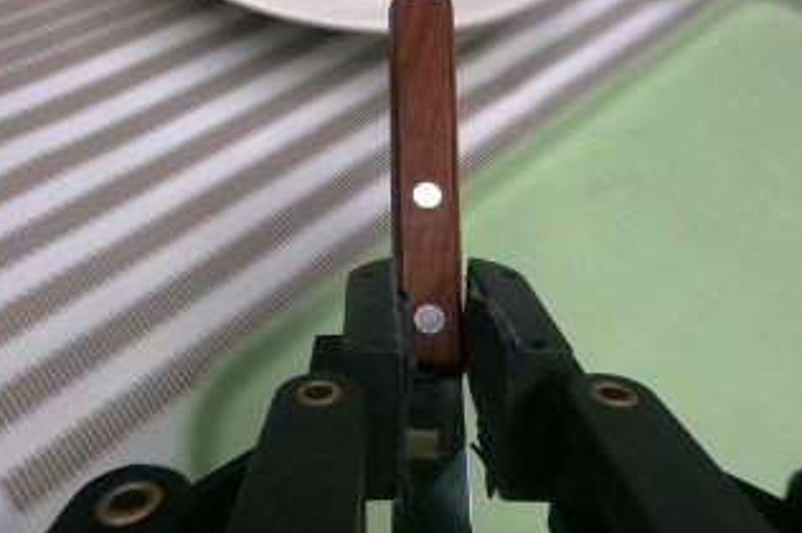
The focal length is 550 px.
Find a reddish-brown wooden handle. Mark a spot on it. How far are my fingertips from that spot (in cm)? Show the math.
Where the fingertips would meet: at (430, 308), depth ≈ 11.4 cm
Reddish-brown wooden handle: at (425, 234), depth ≈ 9.9 cm
Forward = object depth - fingertip depth = 9.9 - 11.4 = -1.5 cm
Right of the fingertips ≈ -0.2 cm
Down from the fingertips ≈ -1.4 cm
Total distance = sqrt(forward^2 + right^2 + down^2) = sqrt((-1.5)^2 + (-0.2)^2 + (-1.4)^2) = 2.1 cm
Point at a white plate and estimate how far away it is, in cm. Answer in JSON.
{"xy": [341, 8], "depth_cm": 20.0}
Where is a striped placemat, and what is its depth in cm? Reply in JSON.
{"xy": [120, 138], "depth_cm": 19.8}
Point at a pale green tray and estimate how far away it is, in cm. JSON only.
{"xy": [699, 214], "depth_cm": 21.6}
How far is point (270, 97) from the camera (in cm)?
21.7
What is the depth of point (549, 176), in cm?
21.3
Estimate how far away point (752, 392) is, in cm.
18.1
